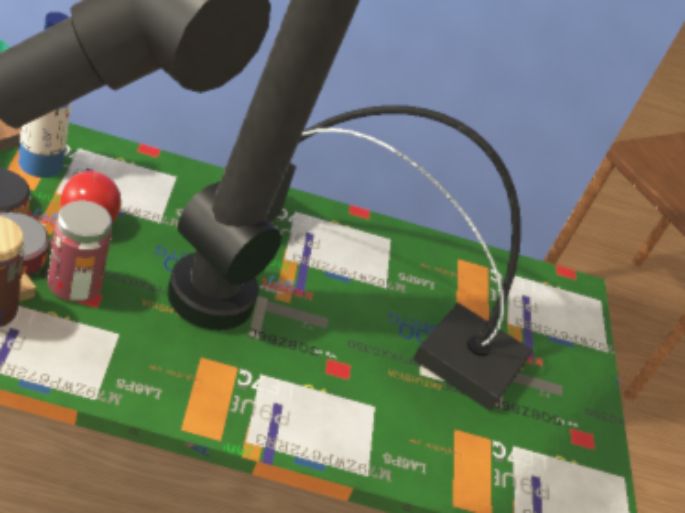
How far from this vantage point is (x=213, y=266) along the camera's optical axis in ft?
3.98

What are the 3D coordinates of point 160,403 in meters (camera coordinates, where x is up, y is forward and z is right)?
(-0.168, 1.157, -0.208)

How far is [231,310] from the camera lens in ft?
4.10

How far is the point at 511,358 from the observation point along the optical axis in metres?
1.34

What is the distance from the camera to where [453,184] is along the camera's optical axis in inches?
72.09

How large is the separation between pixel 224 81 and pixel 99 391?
1.745 ft

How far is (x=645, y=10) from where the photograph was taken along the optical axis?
1.59 m

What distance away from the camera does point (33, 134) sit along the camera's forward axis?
1.33m

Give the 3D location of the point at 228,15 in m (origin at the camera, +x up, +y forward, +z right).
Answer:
(0.161, 0.687, -0.077)

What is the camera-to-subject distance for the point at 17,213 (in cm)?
126.0

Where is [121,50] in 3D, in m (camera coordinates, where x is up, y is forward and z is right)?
(0.140, 0.694, -0.150)

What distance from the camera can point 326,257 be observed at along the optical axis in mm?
1426

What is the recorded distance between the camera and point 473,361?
4.318 feet
